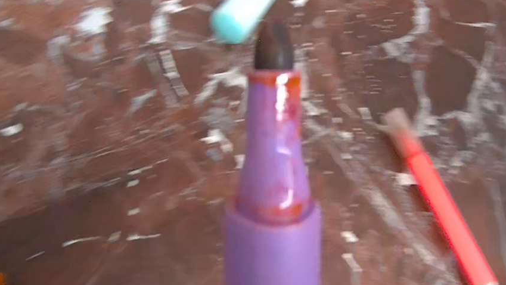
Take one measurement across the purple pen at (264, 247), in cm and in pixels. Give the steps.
Physical span ~ 1.4 cm
Edges: (225, 247), (321, 249)
Apparent span = sqrt((321 - 225)**2 + (249 - 247)**2) = 96 px
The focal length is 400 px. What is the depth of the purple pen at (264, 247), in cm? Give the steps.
Distance = focal length * physical span / apparent span = 400 * 1.4 / 96 = 5.8 cm
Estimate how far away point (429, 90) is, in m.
0.347
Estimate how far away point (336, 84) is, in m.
0.307
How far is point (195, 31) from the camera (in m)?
0.276
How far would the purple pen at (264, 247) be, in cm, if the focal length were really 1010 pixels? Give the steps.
Distance = focal length * physical span / apparent span = 1010 * 1.4 / 96 = 14.7 cm
